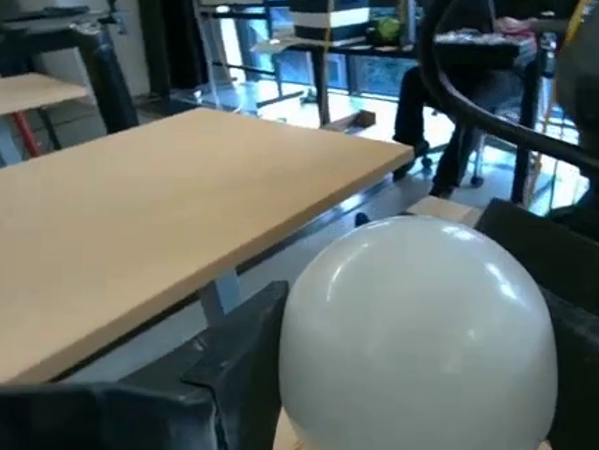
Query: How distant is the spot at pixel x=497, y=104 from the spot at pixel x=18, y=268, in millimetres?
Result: 2012 mm
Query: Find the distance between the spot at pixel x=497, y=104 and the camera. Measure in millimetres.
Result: It's about 2034 mm away.
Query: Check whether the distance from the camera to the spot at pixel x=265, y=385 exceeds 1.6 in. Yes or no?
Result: yes
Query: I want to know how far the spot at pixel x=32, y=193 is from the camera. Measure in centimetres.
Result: The depth is 86.9 cm.
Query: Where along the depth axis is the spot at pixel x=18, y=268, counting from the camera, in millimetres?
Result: It's about 636 mm away.
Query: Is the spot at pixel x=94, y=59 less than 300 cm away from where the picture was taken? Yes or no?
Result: yes
